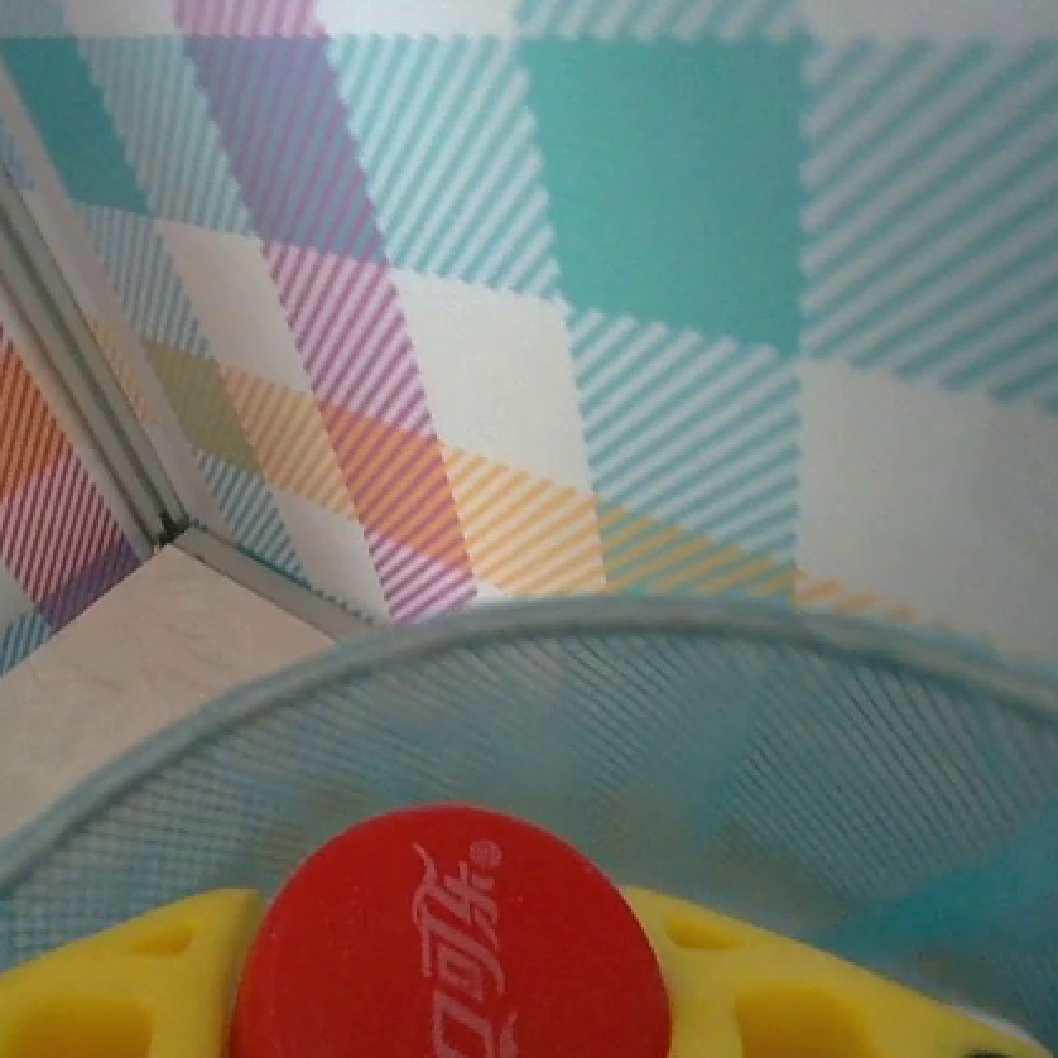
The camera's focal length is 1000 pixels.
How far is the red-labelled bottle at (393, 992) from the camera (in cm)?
7.0
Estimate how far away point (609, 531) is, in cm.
40.8
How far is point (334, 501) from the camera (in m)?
0.571
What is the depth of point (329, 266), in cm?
42.4
